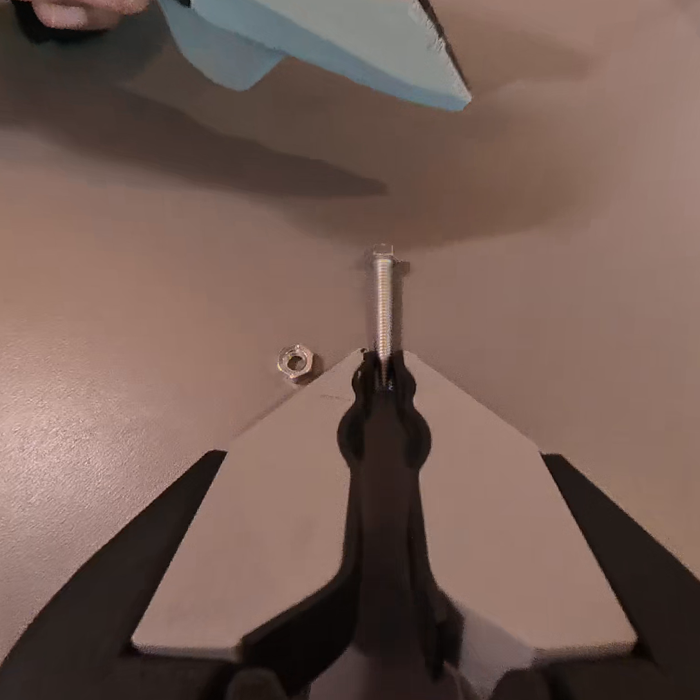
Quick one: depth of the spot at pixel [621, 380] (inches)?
That's 5.9in.

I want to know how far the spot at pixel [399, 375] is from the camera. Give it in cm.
Somewhere near 12.5cm.

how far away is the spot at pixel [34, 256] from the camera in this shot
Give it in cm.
I'd say 17.4cm.

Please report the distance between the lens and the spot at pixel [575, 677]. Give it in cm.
I'd estimate 5.5cm.

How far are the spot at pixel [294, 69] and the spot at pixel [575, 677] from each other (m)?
Approximately 0.200m.

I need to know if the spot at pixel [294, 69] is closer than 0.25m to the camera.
Yep

